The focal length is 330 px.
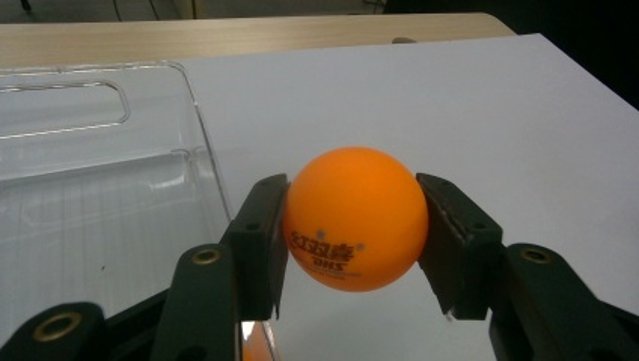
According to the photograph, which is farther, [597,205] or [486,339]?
[597,205]

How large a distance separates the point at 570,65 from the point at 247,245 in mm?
583

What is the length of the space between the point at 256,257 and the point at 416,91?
32.9cm

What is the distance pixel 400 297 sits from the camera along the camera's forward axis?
8.53 inches

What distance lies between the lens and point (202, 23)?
0.39 m

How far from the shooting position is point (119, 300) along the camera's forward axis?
0.18 m

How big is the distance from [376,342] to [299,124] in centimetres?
18.2

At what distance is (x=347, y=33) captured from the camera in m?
0.44

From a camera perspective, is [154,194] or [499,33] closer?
[154,194]

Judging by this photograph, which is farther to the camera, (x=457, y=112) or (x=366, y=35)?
(x=366, y=35)

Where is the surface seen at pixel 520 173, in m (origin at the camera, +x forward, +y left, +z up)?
(0.315, -0.194, 0.007)

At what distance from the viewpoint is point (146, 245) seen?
0.657 ft

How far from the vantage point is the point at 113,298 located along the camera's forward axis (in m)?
0.18

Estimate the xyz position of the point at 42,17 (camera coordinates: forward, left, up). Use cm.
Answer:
(123.2, 104.9, 62.1)

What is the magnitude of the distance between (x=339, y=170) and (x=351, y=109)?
252 millimetres

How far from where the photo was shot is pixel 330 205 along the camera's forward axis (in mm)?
71

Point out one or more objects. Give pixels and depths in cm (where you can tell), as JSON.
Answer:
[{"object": "orange ball", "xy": [354, 218], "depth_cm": 7.0}, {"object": "clear box", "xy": [97, 158]}]

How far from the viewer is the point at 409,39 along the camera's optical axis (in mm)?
465
